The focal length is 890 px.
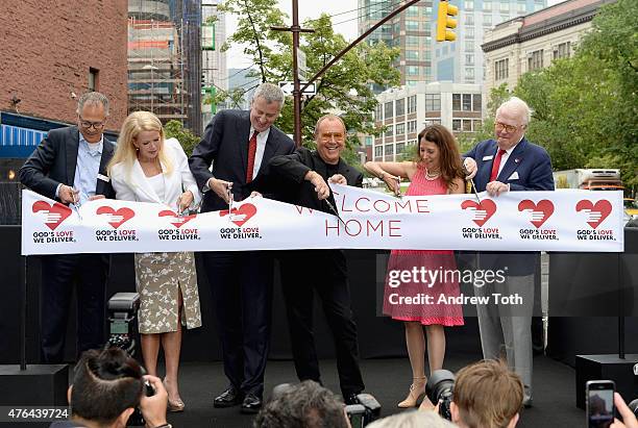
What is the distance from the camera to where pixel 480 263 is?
552 centimetres

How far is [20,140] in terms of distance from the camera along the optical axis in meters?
22.0

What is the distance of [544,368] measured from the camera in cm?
695

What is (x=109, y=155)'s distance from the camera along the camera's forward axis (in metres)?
5.53

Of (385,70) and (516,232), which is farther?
(385,70)

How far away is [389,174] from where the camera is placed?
551 cm

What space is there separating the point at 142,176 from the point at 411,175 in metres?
1.65

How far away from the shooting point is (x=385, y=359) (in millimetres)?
7309

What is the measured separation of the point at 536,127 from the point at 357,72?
2387 centimetres

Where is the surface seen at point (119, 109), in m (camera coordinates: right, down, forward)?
(-6.55, -3.42, 29.33)

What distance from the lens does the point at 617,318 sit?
20.1 feet

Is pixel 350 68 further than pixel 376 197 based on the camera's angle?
Yes

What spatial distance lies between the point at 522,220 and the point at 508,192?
7.4 inches

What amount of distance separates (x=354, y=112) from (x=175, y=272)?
28.0 m

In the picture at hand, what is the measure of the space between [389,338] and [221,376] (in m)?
1.46

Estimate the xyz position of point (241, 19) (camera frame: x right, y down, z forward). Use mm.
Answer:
(-2739, -6875, 31516)

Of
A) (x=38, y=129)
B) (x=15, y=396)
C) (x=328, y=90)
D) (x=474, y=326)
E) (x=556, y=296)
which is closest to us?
(x=15, y=396)

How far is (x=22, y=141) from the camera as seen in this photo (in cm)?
2211

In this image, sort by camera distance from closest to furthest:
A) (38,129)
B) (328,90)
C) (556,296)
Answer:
(556,296) < (38,129) < (328,90)

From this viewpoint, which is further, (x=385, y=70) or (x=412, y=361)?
(x=385, y=70)

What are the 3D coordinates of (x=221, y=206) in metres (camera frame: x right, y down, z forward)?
(-0.61, -0.05, 5.56)

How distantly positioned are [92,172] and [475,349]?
11.6 ft

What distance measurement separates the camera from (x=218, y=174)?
5.60m
